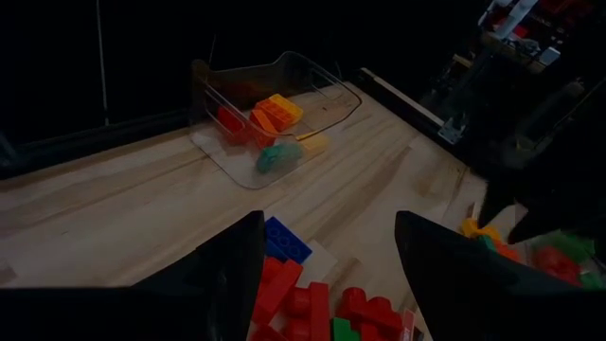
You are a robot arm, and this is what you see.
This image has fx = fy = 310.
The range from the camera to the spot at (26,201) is 29.7 cm.
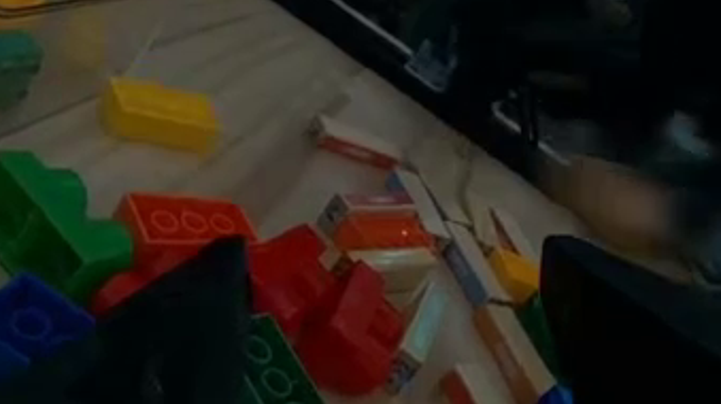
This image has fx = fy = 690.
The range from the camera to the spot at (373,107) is 69.1 cm.
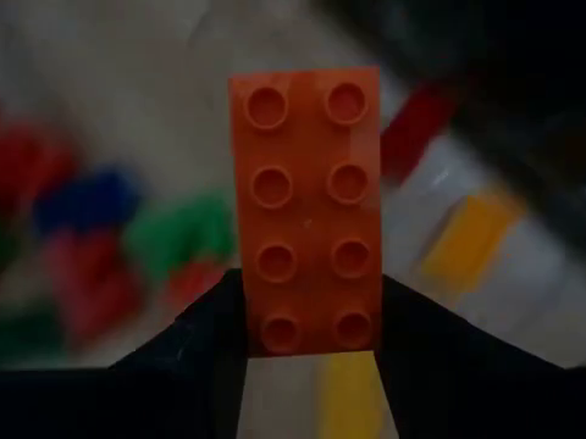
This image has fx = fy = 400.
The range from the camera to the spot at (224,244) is 26.3 cm.
